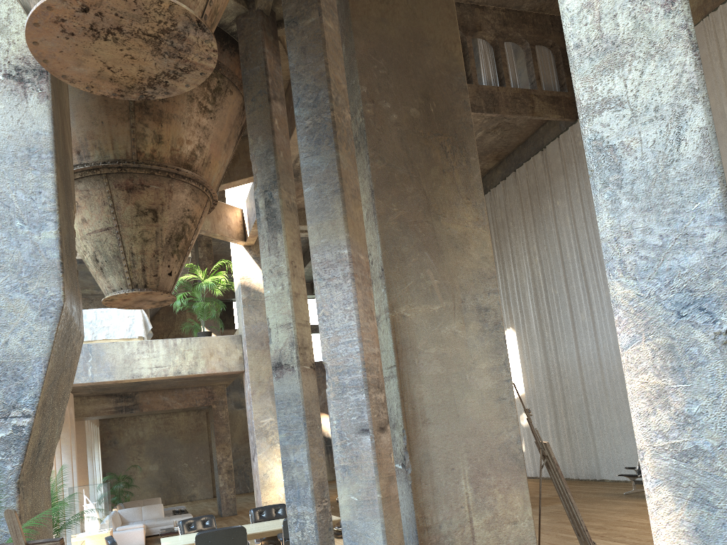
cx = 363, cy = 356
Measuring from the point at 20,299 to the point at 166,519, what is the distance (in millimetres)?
12489

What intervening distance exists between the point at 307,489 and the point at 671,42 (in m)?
4.88

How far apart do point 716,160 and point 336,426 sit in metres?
3.06

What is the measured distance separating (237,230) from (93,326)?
3.31 metres

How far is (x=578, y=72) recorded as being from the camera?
1807mm

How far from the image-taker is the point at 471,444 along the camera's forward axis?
17.3 ft

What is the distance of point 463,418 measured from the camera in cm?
529

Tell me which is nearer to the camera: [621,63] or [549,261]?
[621,63]

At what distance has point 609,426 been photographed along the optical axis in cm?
1475

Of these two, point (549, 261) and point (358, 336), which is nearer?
point (358, 336)

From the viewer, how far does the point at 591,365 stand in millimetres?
15192

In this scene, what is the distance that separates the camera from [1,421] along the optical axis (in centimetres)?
399

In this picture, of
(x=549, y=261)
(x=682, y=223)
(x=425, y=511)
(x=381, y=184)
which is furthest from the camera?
(x=549, y=261)

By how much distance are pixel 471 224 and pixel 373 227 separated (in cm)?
92

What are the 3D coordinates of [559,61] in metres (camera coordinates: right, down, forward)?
(4.85, -7.33, 15.47)

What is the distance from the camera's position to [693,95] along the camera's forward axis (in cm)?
167

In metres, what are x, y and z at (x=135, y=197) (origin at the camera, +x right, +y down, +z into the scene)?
(-2.44, -1.71, 6.68)

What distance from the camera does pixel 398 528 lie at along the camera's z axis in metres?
4.32

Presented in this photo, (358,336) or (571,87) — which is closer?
(358,336)

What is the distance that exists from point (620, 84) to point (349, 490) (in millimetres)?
3105

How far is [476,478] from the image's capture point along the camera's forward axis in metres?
5.23

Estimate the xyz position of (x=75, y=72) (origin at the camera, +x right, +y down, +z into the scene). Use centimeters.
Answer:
(-138, -136, 299)

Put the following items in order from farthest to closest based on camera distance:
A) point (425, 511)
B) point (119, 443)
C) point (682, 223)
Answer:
point (119, 443) > point (425, 511) > point (682, 223)
